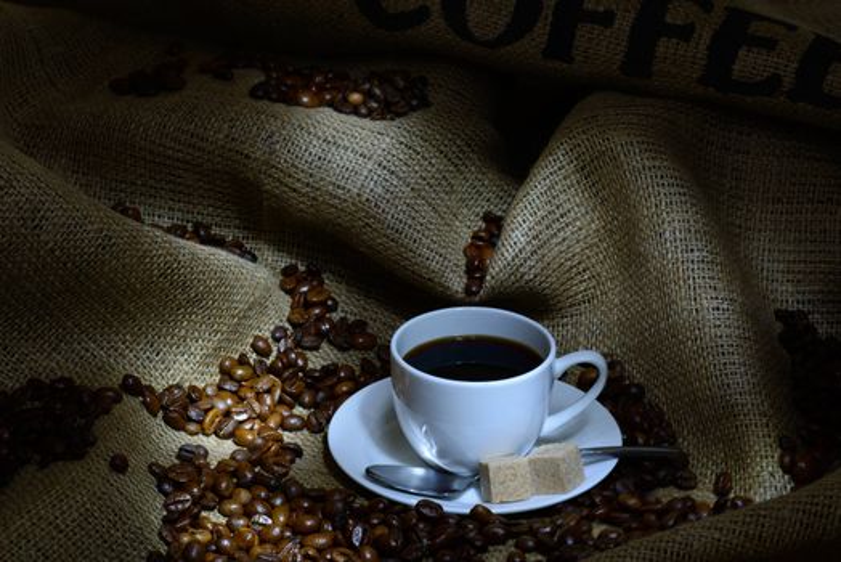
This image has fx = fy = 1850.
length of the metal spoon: 15 centimeters
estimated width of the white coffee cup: 8 centimeters
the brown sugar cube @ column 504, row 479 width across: 2 centimeters
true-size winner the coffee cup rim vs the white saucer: the white saucer
